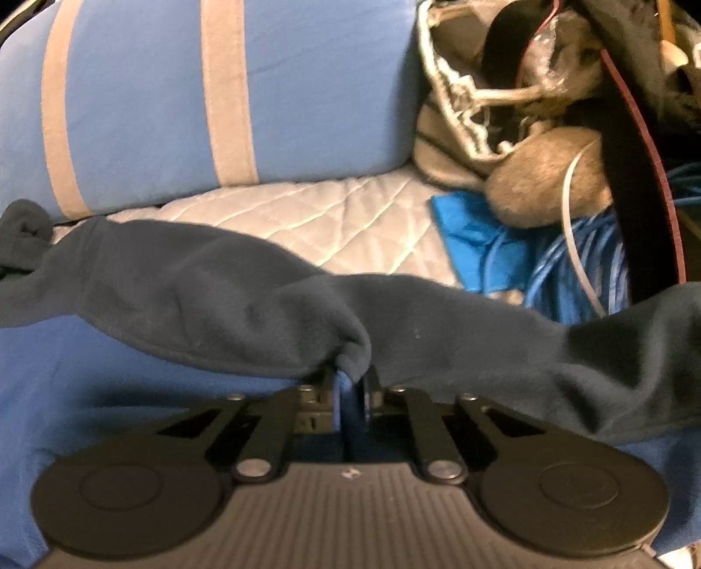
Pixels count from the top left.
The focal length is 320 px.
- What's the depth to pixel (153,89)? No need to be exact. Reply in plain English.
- Roughly 23cm from the viewpoint.
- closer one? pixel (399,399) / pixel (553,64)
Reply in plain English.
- Pixel (399,399) is the nearer one.
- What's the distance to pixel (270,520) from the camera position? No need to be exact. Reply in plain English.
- About 4cm.
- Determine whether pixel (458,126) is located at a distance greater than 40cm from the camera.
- No.
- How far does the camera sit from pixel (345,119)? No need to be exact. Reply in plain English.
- Roughly 28cm from the viewpoint.
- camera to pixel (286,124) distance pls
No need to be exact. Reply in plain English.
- Approximately 28cm.
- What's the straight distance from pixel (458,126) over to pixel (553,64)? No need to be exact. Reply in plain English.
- Looks like 11cm.
